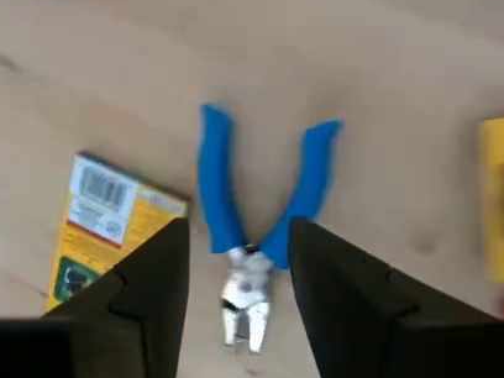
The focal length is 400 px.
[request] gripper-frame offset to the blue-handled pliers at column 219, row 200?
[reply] left by 0.004 m; down by 0.032 m; forward by 0.089 m
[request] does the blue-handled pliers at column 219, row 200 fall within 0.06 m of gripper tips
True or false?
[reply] false
